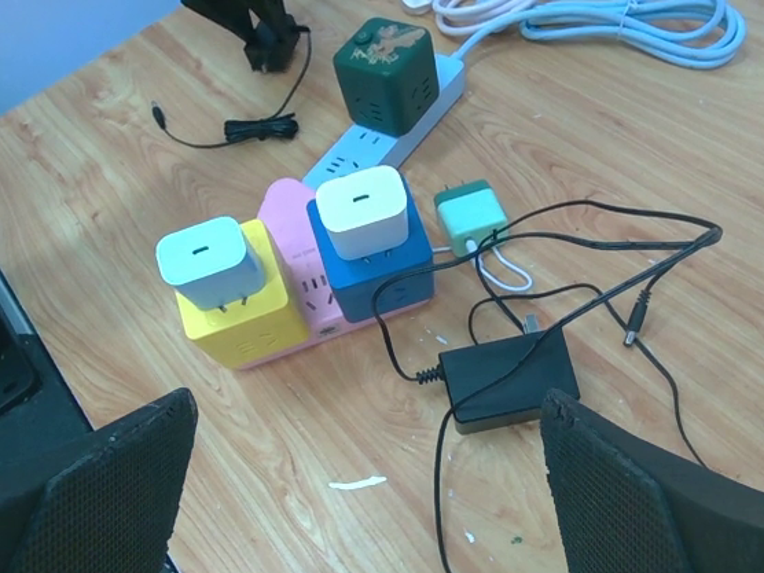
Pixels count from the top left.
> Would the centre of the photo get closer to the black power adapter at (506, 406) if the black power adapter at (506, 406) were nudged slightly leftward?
Yes.
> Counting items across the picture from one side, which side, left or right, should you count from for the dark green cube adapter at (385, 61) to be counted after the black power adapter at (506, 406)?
Right.
